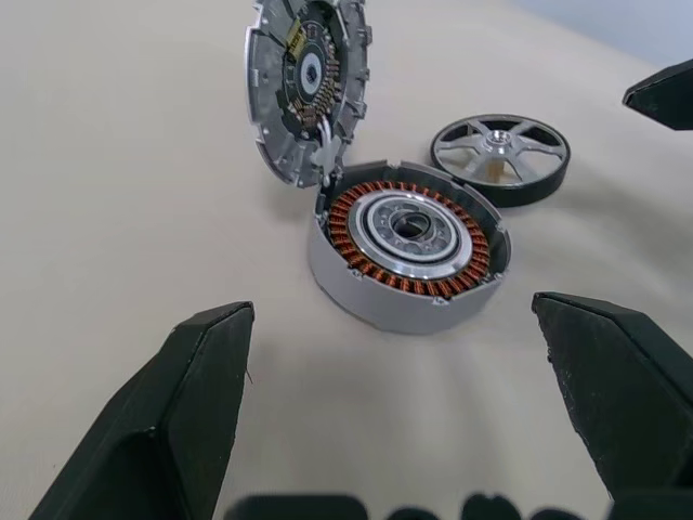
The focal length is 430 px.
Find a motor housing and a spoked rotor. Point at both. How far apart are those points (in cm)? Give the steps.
Motor housing: pixel (407, 244), depth ≈ 18.8 cm
Spoked rotor: pixel (500, 157), depth ≈ 26.0 cm
Offset across the image ≈ 9.0 cm
Depth offset = 26.0 - 18.8 = 7.2 cm
Straight-line distance = sqrt(offset across the image^2 + depth offset^2) = sqrt(9.0^2 + 7.2^2) = 11.5 cm
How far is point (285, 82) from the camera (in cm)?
15.8
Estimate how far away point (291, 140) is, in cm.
16.5
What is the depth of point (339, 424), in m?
0.15
